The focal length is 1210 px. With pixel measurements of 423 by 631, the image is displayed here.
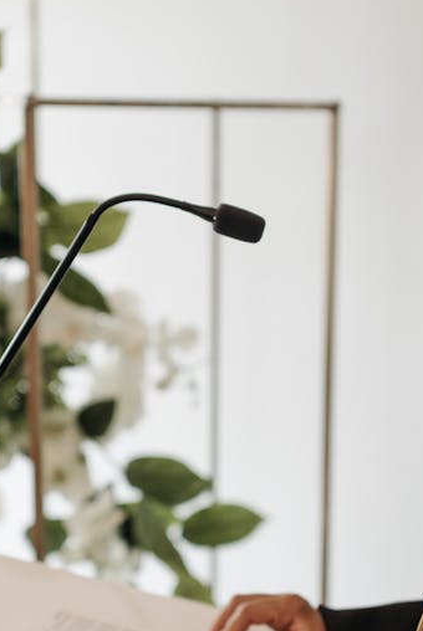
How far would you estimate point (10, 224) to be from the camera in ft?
6.92

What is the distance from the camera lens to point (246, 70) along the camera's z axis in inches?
95.2

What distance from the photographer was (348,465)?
2.38 m

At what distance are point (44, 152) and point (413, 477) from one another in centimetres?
117

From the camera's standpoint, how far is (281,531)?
8.30 ft

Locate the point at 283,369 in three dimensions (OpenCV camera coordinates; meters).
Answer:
(0.15, 0.11, 2.47)

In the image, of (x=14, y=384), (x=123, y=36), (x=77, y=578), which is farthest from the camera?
(x=123, y=36)

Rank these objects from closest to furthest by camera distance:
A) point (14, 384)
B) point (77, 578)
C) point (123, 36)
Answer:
point (77, 578), point (14, 384), point (123, 36)

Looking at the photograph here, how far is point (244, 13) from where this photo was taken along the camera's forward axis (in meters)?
2.40

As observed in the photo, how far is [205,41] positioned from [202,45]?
0.01m

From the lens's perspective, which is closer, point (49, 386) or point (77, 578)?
point (77, 578)

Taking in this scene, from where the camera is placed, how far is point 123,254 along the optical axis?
8.93ft

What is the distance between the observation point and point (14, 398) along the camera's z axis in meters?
2.18

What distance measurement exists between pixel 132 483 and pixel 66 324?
1.08 feet

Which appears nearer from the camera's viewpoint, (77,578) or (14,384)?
(77,578)

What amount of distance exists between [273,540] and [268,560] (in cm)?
5

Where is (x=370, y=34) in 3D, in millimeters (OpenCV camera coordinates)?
(291, -516, 2224)

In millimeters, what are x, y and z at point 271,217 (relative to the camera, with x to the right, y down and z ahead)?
(121, -195, 2429)

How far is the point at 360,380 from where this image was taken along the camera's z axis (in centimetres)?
234

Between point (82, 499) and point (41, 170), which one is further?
point (41, 170)

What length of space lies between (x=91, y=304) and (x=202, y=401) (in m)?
0.59

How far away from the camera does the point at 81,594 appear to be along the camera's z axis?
4.54 ft

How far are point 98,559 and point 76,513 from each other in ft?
0.32
